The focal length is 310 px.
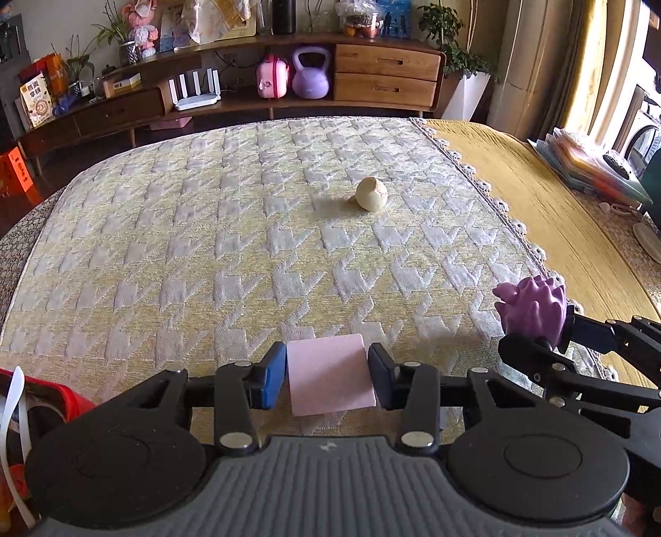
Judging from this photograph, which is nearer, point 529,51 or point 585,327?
point 585,327

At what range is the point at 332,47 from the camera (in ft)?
3.77

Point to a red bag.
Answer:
[45,396]

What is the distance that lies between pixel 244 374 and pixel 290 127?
369 millimetres

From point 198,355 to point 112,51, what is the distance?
78.11 inches

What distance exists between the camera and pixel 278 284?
0.22 meters

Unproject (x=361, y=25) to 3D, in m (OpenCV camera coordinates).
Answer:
(0.165, -1.188, 1.109)

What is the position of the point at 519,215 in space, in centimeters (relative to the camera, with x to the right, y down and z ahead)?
(20.9, -6.6, 28.6)

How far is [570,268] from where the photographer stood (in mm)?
239

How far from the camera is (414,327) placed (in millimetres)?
199

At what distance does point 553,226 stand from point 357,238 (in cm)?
23.6

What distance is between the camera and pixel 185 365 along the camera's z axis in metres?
0.17

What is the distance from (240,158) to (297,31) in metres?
1.50

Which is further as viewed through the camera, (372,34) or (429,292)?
(372,34)

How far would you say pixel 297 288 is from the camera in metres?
0.22

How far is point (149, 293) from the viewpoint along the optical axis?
20.9cm

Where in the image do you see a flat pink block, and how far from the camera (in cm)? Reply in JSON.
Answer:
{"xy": [329, 374], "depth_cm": 12.1}

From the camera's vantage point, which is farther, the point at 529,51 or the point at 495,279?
the point at 529,51

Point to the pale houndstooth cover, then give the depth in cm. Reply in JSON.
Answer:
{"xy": [186, 247], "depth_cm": 23.9}

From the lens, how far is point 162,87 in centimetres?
115.6
